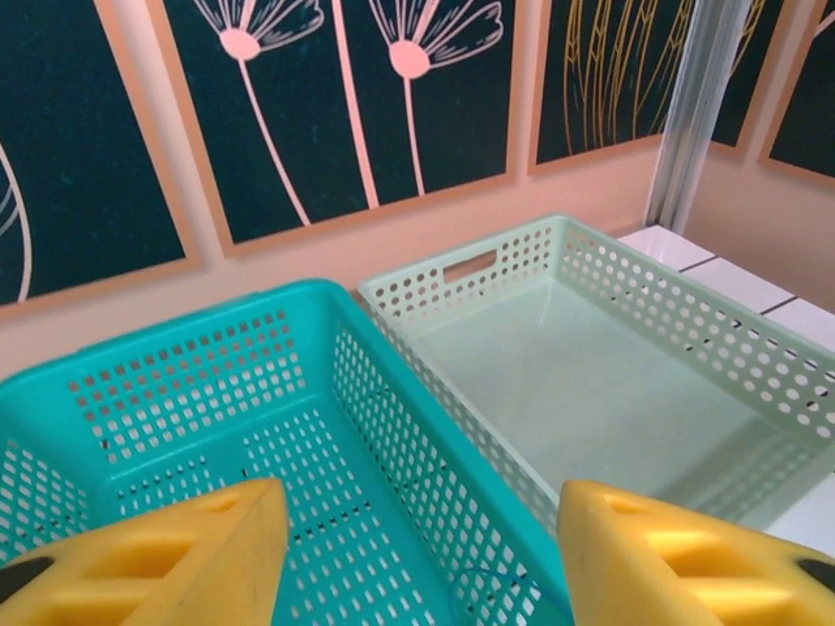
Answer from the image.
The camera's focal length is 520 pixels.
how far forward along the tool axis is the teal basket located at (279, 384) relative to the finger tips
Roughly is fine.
31 cm.
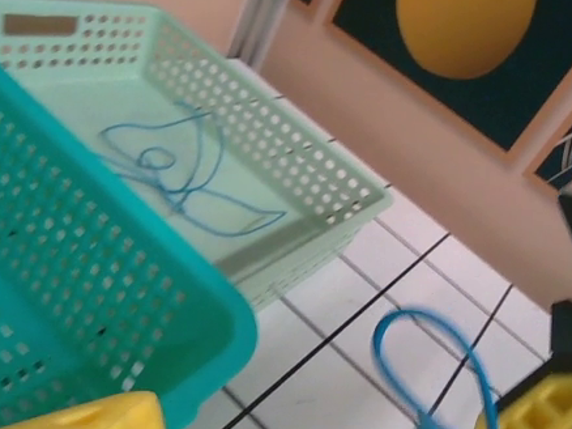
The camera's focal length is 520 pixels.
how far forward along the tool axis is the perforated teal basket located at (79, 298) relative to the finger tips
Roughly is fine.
18 cm.
